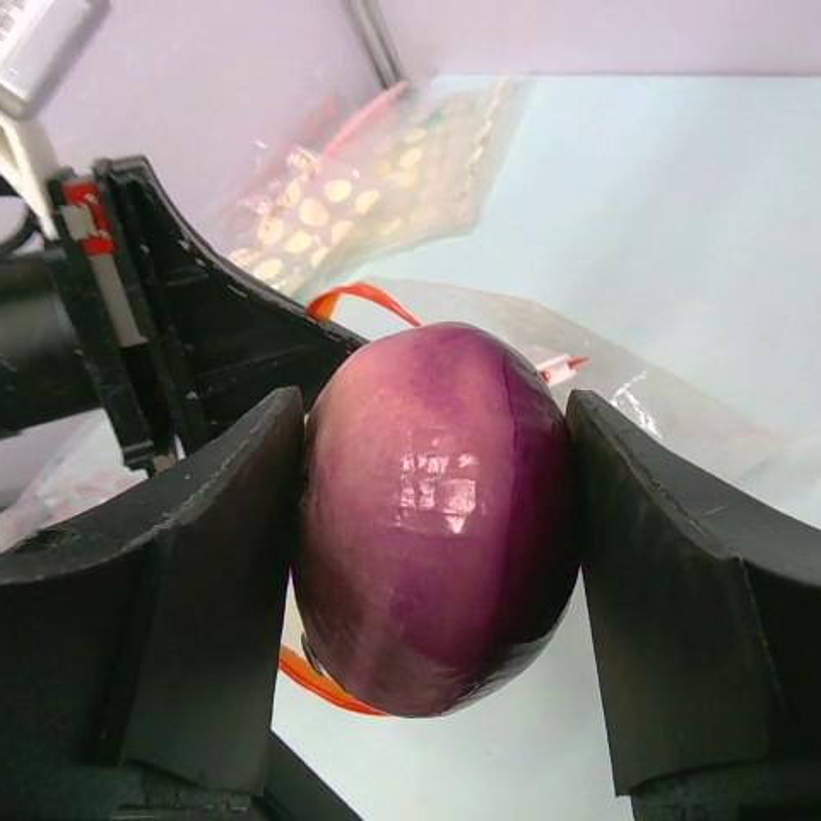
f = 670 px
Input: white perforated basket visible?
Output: No.
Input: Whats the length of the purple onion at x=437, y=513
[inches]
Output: 2.9
